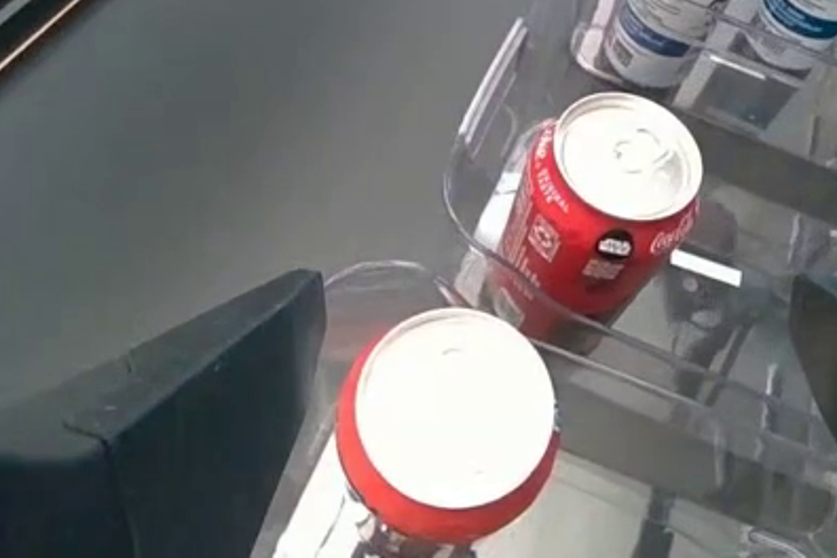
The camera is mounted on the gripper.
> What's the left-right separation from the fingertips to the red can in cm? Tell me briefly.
Approximately 2.6 cm to the left.
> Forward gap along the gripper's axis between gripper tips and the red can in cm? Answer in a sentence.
The red can is 5.4 cm ahead.
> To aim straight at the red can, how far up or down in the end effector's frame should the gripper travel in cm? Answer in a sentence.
I'd say 7.0 cm down.
